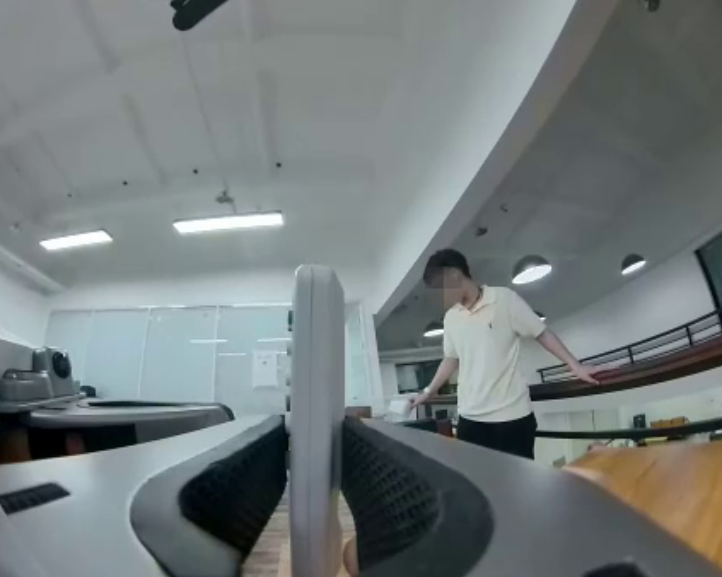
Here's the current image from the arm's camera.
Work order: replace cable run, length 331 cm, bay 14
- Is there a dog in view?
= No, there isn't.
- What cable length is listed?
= 331 cm
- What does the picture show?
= Two dark, textured gripper pads sit on either side of an upright pale object in a bright indoor space, with a person in a cream polo shirt standing behind.
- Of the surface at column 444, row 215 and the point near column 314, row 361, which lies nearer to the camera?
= point near column 314, row 361
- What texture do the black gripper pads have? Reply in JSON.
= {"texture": "grid-like"}
